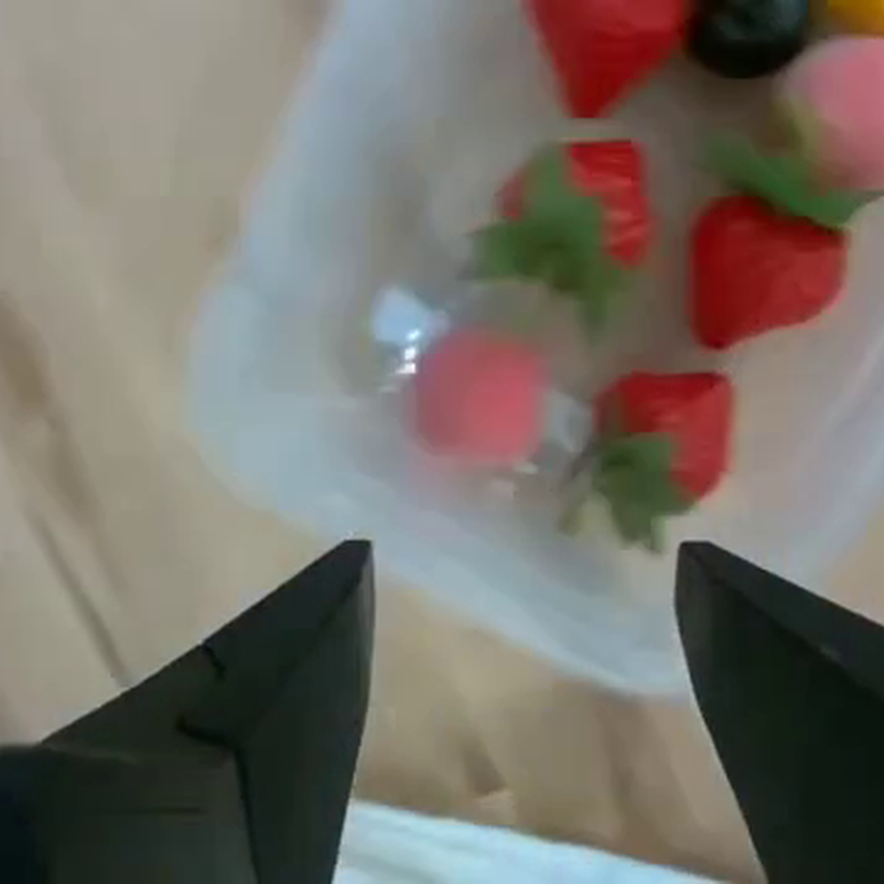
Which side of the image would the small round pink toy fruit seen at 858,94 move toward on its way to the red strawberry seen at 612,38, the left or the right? left
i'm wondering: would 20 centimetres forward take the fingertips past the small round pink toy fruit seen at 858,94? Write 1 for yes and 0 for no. 1
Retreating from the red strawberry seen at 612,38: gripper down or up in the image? down
